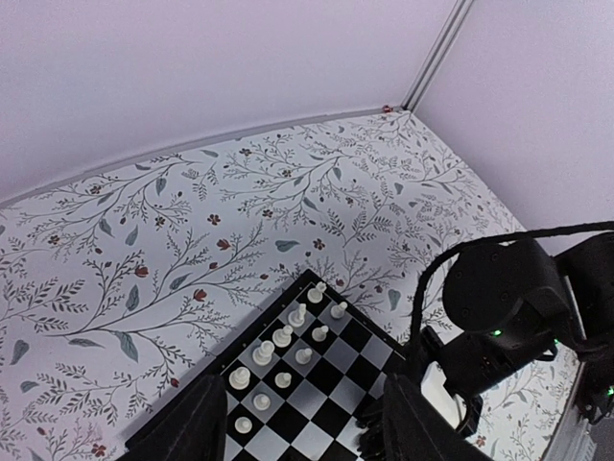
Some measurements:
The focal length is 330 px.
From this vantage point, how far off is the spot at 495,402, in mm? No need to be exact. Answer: 359 millimeters.
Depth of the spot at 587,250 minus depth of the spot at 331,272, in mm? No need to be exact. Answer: -240 millimeters.
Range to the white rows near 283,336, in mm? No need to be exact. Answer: 316 millimeters.
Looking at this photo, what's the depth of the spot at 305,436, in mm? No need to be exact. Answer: 271 millimeters.
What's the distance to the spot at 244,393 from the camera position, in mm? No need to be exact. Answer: 282 millimeters.
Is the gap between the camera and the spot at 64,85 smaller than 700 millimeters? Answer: Yes.
